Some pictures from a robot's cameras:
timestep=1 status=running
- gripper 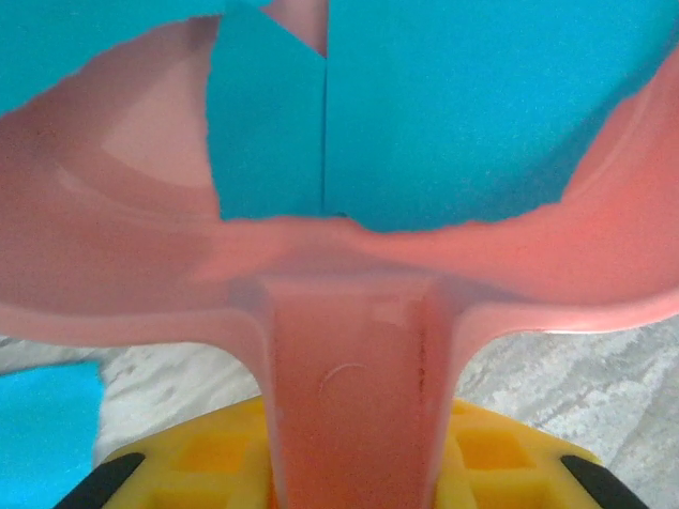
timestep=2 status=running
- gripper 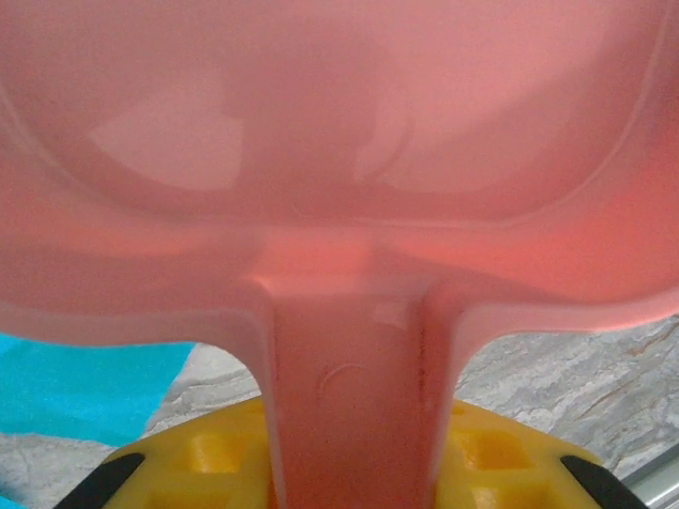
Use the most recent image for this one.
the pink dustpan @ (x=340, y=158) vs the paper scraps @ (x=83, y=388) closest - the pink dustpan
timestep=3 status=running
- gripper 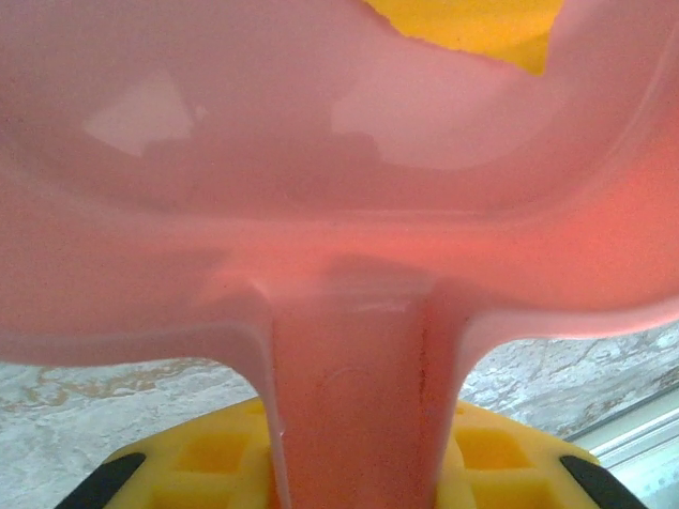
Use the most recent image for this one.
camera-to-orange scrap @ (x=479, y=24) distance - 7.3 cm
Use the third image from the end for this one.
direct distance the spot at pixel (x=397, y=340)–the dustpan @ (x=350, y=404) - 1.2 cm
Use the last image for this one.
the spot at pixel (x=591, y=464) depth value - 6.0 cm
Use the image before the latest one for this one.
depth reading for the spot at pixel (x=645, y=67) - 7.7 cm
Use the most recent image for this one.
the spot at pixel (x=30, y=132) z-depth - 7.1 cm
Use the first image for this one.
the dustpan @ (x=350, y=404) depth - 6.2 cm
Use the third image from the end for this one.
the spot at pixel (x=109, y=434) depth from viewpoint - 11.9 cm
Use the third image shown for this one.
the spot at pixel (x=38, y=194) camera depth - 7.1 cm
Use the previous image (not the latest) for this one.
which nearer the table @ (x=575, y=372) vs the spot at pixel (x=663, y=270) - the spot at pixel (x=663, y=270)
